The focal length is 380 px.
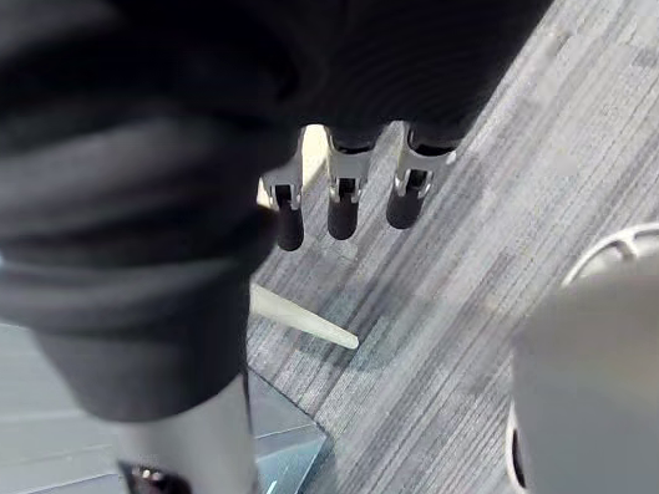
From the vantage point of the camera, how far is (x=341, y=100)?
0.07 meters

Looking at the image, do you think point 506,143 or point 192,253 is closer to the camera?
point 192,253

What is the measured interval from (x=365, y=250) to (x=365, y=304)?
0.307 ft

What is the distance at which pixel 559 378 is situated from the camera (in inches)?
6.18

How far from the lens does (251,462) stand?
7.7cm

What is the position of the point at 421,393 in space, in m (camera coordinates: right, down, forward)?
(0.139, 0.223, 0.556)

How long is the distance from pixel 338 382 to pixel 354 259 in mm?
210

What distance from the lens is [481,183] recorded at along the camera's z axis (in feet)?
1.99

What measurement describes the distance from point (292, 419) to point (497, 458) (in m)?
0.30

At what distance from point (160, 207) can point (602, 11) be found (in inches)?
31.20

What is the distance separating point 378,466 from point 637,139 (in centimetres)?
59.9

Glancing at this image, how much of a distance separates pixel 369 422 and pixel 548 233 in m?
0.39

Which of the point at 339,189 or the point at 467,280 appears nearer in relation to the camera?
the point at 339,189

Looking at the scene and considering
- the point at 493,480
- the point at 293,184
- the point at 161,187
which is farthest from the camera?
the point at 493,480

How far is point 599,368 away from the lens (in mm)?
147

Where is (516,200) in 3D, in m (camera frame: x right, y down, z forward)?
(0.284, -0.069, 0.578)

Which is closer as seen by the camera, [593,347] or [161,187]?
[161,187]

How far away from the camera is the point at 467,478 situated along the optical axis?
0.50m

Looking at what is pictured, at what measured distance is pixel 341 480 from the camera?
564 mm

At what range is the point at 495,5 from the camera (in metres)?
0.06

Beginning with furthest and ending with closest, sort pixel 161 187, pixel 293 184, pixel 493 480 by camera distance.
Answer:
pixel 493 480 > pixel 293 184 > pixel 161 187

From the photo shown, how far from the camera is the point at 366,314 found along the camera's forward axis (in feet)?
2.04

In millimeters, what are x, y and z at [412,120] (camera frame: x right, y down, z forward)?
(18, -27, 81)
